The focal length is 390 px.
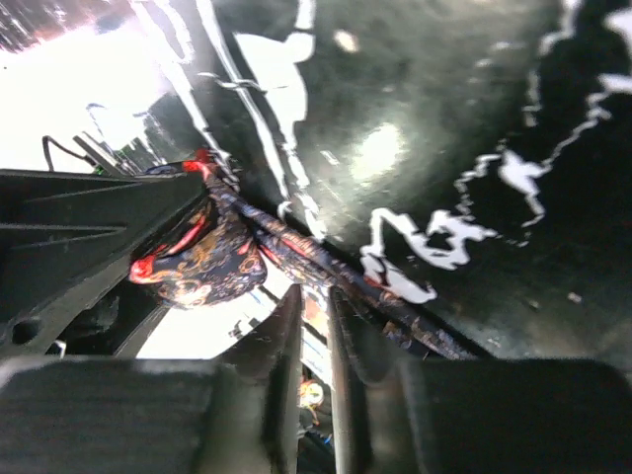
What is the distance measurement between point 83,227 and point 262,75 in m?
0.11

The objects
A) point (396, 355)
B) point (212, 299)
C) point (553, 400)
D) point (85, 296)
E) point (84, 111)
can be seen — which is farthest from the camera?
point (84, 111)

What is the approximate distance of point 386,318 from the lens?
0.393ft

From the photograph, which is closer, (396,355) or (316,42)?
(316,42)

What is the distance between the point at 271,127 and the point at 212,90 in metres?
0.02

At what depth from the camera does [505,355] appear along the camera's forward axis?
91mm

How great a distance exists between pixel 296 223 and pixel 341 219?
33 millimetres

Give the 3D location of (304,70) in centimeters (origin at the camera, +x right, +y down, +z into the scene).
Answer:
(-0.2, -2.8, 6.3)

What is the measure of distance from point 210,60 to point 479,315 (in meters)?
0.08

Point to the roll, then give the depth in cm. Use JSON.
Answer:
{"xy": [193, 262], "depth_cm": 14.7}

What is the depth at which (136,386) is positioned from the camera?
32mm

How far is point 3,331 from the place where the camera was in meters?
0.12

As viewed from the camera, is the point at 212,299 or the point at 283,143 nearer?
the point at 283,143

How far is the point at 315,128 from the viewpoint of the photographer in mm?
74

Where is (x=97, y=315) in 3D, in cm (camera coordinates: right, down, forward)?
(-10.3, 3.4, 17.7)

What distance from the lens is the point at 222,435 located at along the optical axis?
0.04m

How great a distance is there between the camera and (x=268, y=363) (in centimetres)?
7.5

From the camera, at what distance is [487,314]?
3.23 inches
